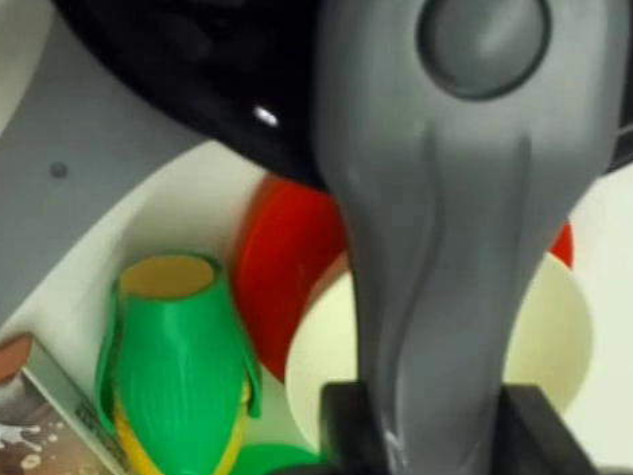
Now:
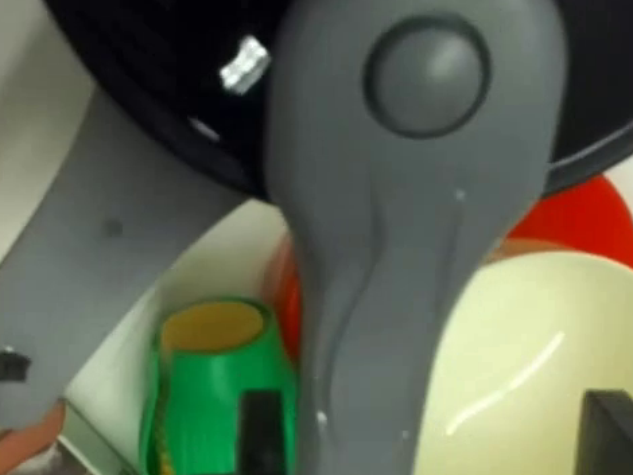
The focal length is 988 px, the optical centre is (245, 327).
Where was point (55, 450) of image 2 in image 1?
[19, 380]
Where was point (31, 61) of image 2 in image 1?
[7, 17]
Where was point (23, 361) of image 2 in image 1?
out of view
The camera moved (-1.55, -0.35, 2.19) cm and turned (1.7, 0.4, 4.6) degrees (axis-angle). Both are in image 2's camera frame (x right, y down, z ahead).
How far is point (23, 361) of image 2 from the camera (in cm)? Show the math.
Match in image 1: out of view, so can't triangulate
Depth: about 16.4 cm
